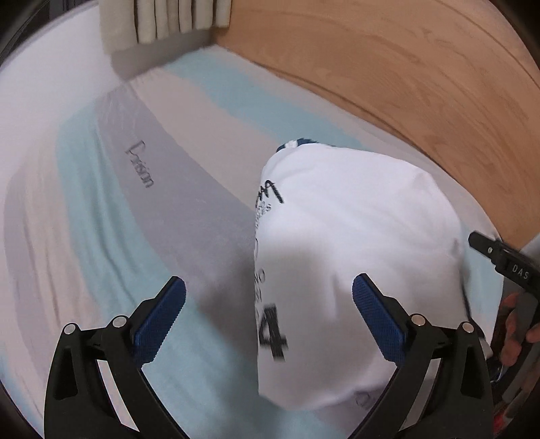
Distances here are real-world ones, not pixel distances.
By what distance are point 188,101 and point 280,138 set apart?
0.920 ft

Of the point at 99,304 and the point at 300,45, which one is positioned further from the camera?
the point at 300,45

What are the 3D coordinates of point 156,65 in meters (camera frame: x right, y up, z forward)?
(-0.421, 0.592, 0.532)

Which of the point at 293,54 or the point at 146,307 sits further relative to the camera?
the point at 293,54

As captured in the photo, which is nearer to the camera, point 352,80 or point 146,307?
point 146,307

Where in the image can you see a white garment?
(354, 236)

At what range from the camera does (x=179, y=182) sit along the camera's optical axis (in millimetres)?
325

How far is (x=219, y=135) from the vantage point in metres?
0.389

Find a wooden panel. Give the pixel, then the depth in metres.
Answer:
(388,74), 0.365 metres

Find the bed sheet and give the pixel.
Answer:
(101, 209)

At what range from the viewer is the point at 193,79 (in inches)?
19.57

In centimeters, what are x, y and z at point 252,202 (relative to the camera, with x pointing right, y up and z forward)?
(-2.2, 3.0, 31.2)

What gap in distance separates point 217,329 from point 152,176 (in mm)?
279

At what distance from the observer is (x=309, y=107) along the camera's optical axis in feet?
1.539

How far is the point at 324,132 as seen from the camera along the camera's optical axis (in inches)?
16.37

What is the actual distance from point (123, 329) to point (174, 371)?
177 millimetres

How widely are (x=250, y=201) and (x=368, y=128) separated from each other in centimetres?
38.8

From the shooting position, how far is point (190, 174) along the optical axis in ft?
1.103

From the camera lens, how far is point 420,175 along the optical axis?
233 millimetres

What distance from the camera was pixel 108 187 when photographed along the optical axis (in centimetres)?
30.7
